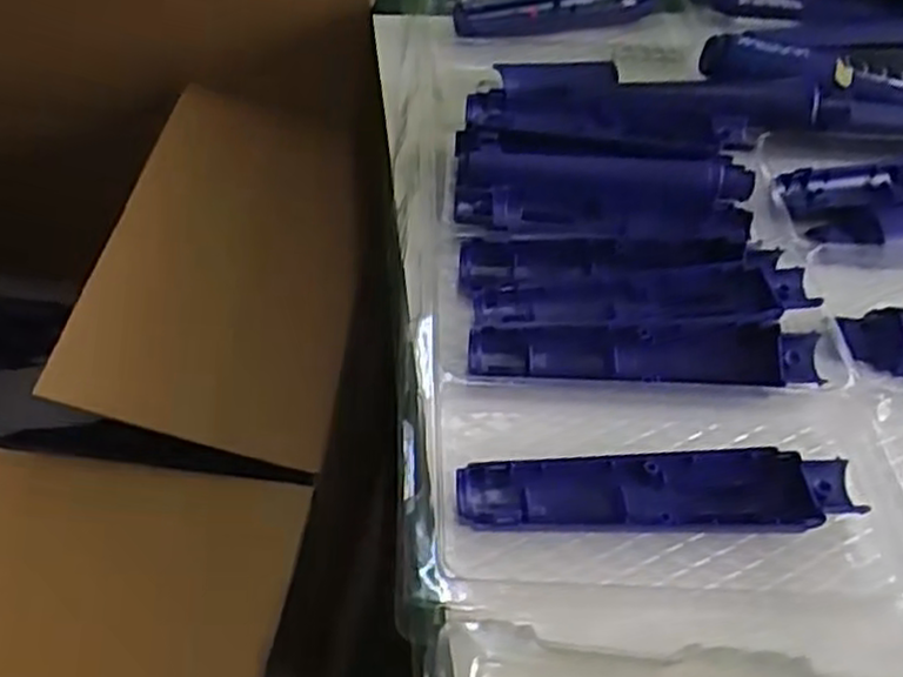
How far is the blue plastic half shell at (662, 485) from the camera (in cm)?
37.3
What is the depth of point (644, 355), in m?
0.41
